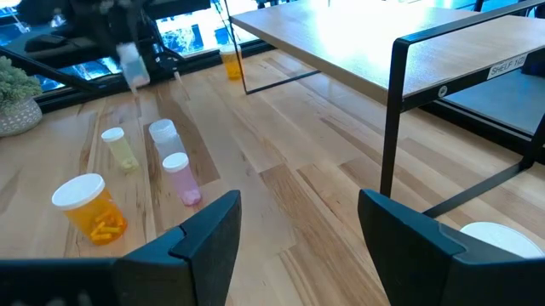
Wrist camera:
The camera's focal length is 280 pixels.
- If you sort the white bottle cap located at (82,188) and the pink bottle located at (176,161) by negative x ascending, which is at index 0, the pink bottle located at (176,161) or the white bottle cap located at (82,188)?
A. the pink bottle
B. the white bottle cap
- A. the pink bottle
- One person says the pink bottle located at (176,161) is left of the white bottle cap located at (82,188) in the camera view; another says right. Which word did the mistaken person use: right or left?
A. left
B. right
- A. left
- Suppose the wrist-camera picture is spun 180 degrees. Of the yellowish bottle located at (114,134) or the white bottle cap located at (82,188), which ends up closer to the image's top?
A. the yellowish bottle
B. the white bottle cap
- B. the white bottle cap
